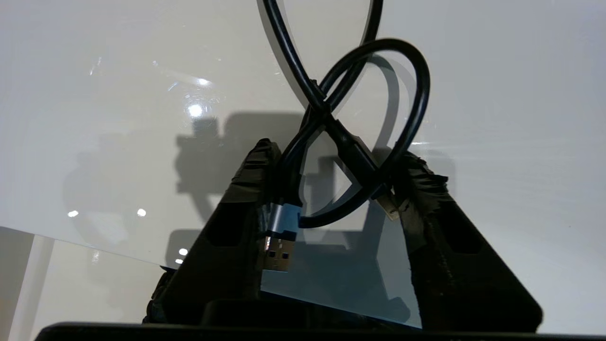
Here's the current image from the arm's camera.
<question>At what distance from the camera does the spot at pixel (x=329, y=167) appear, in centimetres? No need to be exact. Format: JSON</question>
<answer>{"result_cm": 15}</answer>
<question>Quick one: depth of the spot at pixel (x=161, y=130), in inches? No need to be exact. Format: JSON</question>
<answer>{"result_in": 5}</answer>
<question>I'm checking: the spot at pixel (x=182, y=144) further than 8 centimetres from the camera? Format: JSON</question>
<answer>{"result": true}</answer>
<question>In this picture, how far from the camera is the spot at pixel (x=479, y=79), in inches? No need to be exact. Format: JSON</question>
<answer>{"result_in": 6}</answer>
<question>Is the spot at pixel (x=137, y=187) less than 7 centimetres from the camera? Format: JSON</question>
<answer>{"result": false}</answer>
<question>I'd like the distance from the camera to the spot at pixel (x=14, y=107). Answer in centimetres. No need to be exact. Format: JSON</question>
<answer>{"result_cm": 13}</answer>
